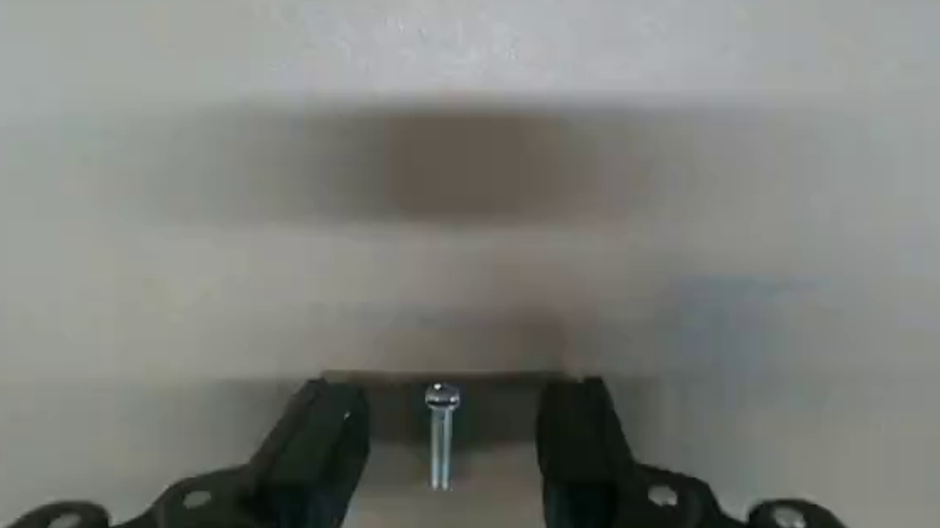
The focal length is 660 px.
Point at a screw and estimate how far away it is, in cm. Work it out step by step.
Pixel: (442, 397)
Endpoints: (442, 383), (442, 490)
Span in the image = 490 - 383 = 107 px
Actual span ≈ 2.7 cm
Distance from the camera = focal length · actual span / span in the image = 660 · 2.7 / 107 = 16.7 cm
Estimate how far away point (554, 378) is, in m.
0.166
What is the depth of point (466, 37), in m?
0.153
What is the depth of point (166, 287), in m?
0.163
